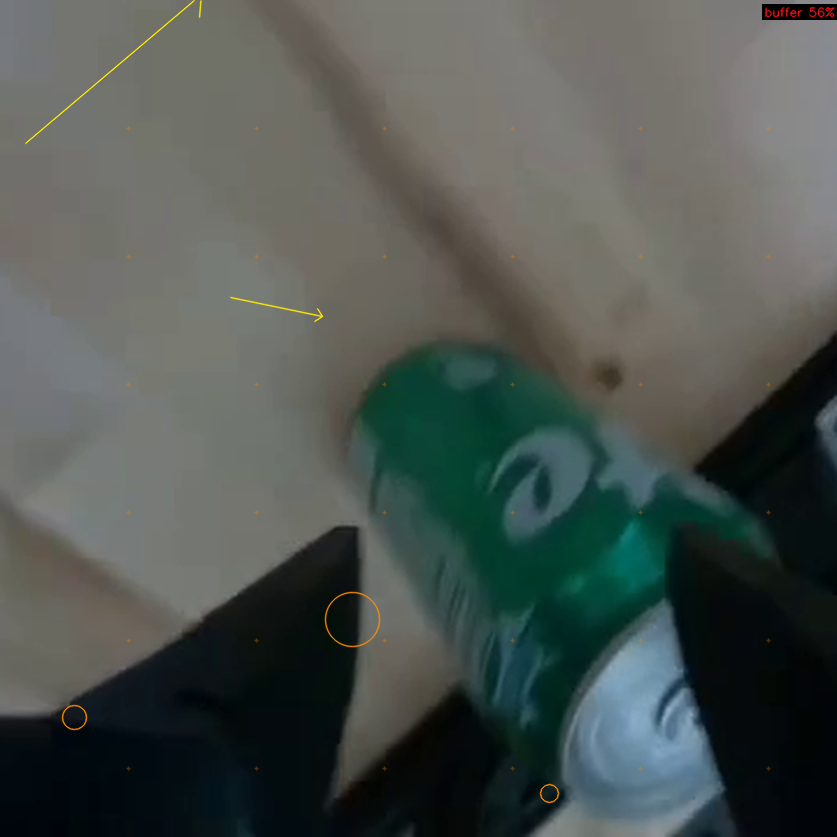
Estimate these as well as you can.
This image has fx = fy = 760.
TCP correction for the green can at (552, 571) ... right: 1.3 centimetres and down: 1.8 centimetres
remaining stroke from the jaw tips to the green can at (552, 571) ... 2.4 centimetres
